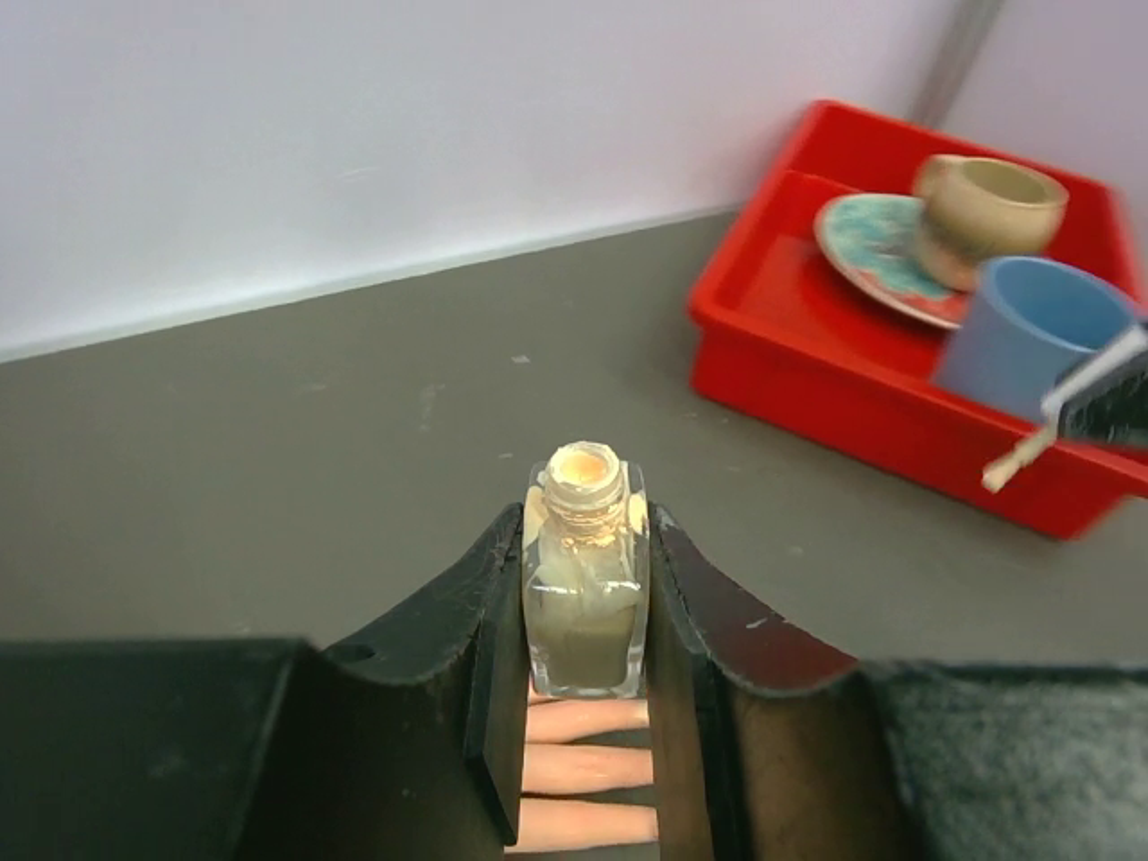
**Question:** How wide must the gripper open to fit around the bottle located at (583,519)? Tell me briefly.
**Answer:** Probably around 0.8 inches.

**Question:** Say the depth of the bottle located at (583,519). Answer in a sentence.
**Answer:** I'd say 4.3 inches.

